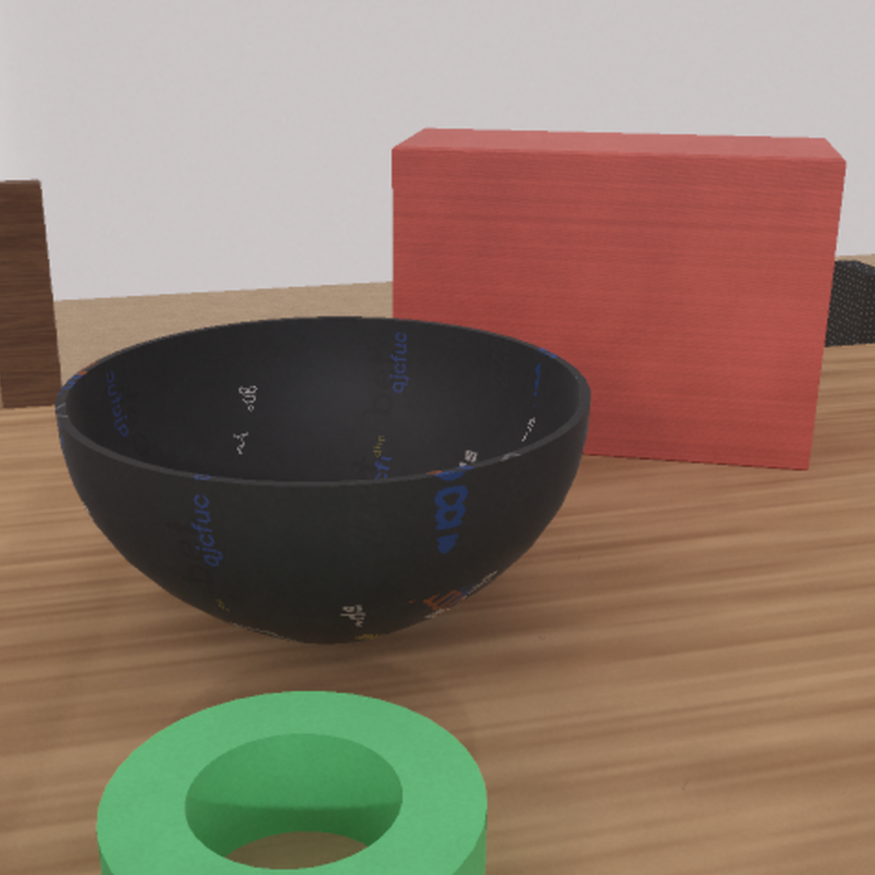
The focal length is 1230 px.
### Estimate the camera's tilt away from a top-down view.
roughly 69°

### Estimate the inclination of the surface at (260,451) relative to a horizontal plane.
roughly 53°

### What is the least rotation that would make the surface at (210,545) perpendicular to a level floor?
roughly 13°

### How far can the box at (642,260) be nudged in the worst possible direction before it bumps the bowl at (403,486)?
roughly 4 cm

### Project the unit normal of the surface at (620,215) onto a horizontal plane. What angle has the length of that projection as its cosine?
roughly 0°

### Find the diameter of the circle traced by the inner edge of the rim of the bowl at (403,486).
roughly 11 cm

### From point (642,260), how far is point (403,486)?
roughly 15 cm

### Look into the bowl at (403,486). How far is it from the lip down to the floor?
roughly 5 cm

